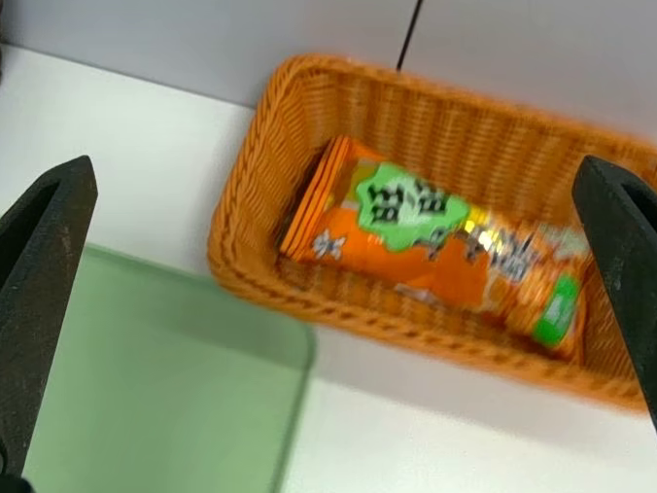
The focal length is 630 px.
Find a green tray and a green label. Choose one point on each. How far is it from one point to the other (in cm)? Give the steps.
Green tray: at (180, 367), depth ≈ 43.0 cm
Green label: at (413, 213), depth ≈ 41.7 cm
Offset in the image plane ≈ 18.8 cm
Depth offset = 43.0 − 41.7 = 1.3 cm
Total distance = √(offset in the image plane² + depth offset²) = √(18.8² + 1.3²) = 18.8 cm
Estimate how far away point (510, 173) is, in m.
0.479
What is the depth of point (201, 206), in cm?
49.8
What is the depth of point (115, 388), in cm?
41.9
